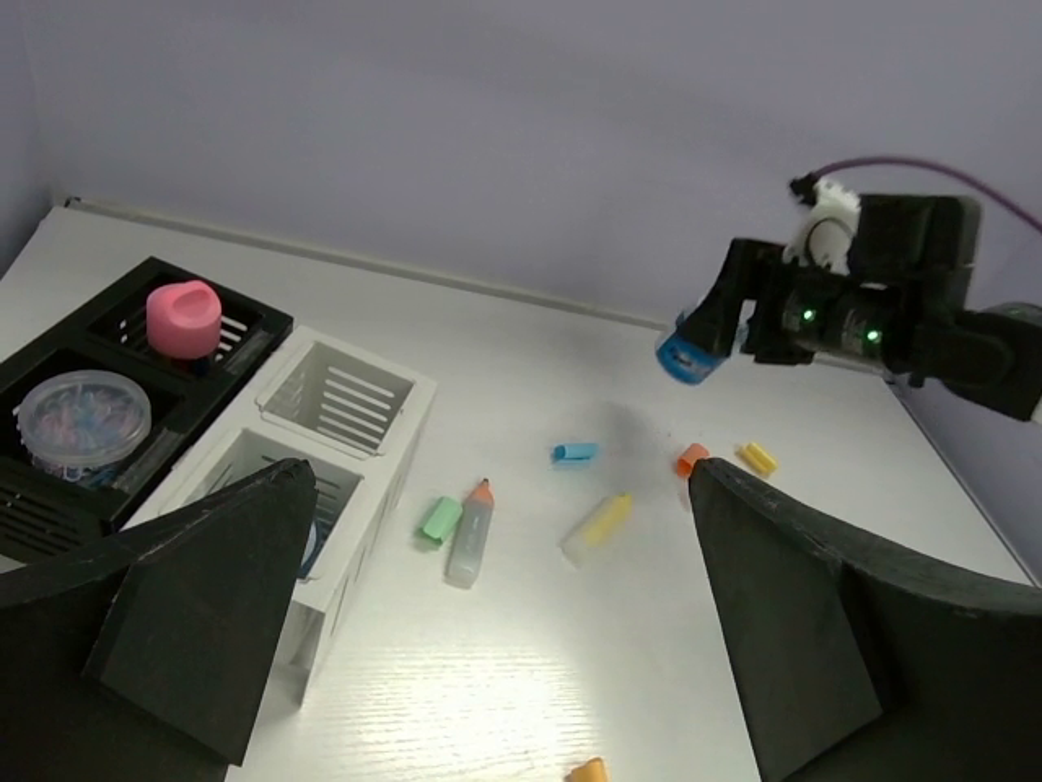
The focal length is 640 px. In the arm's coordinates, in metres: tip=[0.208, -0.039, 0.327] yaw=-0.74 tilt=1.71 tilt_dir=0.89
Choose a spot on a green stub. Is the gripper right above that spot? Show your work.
Green stub: at (446, 512)
Where the gripper would land: below the image
Gap right in the image ≈ 0.045 m
Gap up in the image ≈ 0.221 m
Image right, in the arm's axes = (cos(yaw), sin(yaw)) = (cos(-0.74), sin(-0.74)) = (0.738, -0.674)
Image up, in the arm's axes = (-sin(yaw), cos(yaw)) = (0.674, 0.738)
Move = gap right * image right + gap up * image up = 0.045 * (0.738, -0.674) + 0.221 * (0.674, 0.738) = (0.182, 0.133) m
New position = tip + move = (0.208, -0.039) + (0.182, 0.133) = (0.390, 0.094) m
Distance to move = sqrt(0.182^2 + 0.133^2) = 0.225 m
Lined up (within 0.02 m)? 0.225 >= 0.02, so no
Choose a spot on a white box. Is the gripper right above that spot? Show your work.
White box: at (331, 406)
Where the gripper would land: below the image
Gap right in the image ≈ -0.062 m
Gap up in the image ≈ 0.246 m
Image right, in the arm's axes = (cos(yaw), sin(yaw)) = (cos(-0.74), sin(-0.74)) = (0.738, -0.674)
Image up, in the arm's axes = (-sin(yaw), cos(yaw)) = (0.674, 0.738)
Move = gap right * image right + gap up * image up = -0.062 * (0.738, -0.674) + 0.246 * (0.674, 0.738) = (0.120, 0.223) m
New position = tip + move = (0.208, -0.039) + (0.120, 0.223) = (0.328, 0.184) m
Distance to move = sqrt(0.120^2 + 0.223^2) = 0.253 m
Lined up (within 0.02 m)? 0.253 >= 0.02, so no
